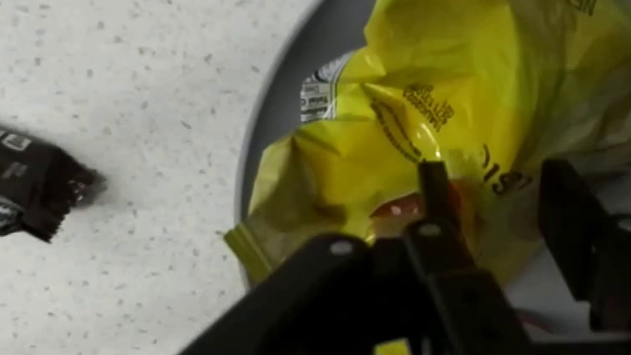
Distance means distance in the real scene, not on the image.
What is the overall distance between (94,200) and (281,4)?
0.330 feet

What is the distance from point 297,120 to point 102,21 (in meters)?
0.069

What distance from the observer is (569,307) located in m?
0.239

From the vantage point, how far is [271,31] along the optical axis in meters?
0.199

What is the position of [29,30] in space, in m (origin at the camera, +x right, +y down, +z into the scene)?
(-0.091, -0.048, 0.205)

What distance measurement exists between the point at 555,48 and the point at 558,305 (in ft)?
0.428

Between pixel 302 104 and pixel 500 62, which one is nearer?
pixel 500 62

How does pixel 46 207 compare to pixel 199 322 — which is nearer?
pixel 46 207

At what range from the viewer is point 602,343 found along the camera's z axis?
9.5cm

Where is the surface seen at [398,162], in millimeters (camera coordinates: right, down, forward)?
(23, -4, 169)

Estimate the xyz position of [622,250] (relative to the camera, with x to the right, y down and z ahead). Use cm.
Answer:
(6.0, 1.4, 11.5)

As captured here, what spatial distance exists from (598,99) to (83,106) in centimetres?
16.5

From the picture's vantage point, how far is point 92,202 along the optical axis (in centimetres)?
23.3

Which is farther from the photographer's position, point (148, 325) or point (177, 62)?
point (148, 325)

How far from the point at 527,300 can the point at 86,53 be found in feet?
0.607

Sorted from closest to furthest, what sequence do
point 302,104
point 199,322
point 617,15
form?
point 617,15, point 302,104, point 199,322

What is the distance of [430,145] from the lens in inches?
6.36

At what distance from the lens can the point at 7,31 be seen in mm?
206

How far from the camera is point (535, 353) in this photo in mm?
84

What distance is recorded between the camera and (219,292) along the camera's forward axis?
248 mm

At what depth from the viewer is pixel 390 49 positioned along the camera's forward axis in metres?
0.157

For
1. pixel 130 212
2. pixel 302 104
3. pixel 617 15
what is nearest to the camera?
pixel 617 15

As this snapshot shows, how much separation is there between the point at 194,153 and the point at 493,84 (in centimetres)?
11.3
